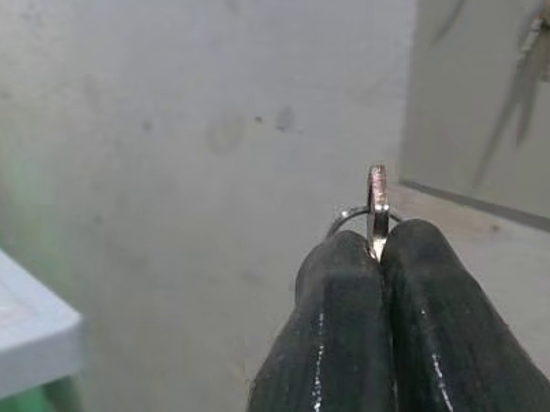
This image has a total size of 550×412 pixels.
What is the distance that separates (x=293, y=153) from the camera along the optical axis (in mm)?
550

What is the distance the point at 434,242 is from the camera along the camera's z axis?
0.275 ft

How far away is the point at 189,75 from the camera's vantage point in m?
0.67

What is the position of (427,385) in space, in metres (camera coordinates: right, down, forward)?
(0.017, 0.020, 0.060)

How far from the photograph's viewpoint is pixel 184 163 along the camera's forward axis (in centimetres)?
71.3

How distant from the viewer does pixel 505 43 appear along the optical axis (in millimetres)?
357

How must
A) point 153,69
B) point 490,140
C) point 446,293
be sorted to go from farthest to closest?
point 153,69 → point 490,140 → point 446,293

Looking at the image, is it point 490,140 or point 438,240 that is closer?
point 438,240

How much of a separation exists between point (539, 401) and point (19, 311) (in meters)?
0.54

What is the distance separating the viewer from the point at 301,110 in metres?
0.53

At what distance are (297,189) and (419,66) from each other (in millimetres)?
188

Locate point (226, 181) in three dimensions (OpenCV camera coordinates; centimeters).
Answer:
(-5.5, -2.7, 64.9)

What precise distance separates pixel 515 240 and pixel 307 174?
8.67 inches

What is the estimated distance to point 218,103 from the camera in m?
0.63

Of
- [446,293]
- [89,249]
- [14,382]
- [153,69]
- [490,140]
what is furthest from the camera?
[89,249]

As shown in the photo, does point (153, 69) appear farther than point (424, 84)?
Yes

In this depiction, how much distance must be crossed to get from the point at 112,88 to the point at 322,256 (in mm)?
793

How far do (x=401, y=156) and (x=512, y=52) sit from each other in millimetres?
122

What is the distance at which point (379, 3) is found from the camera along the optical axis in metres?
0.44

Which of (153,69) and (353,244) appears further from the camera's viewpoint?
(153,69)

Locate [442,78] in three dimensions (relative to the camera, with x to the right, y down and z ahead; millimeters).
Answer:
(123, -93, 402)

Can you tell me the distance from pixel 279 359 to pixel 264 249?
55.4 cm

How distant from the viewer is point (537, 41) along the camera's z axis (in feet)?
1.11
